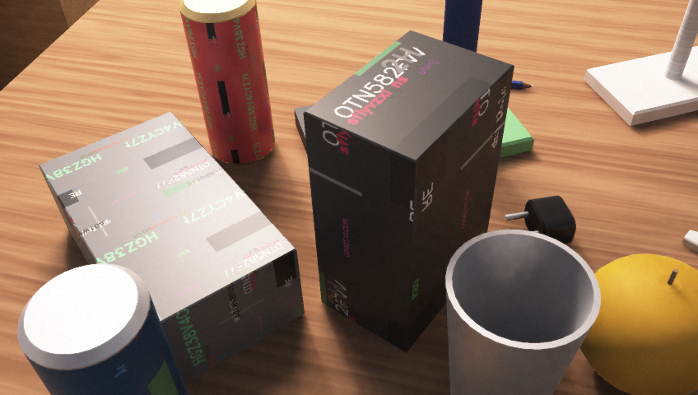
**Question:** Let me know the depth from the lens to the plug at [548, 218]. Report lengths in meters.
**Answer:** 0.453 metres

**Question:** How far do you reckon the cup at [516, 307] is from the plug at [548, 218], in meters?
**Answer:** 0.113 metres

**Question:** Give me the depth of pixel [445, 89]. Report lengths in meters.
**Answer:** 0.342 metres

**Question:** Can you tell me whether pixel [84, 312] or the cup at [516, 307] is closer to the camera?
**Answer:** Pixel [84, 312]

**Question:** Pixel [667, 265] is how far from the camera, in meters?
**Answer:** 0.360 metres

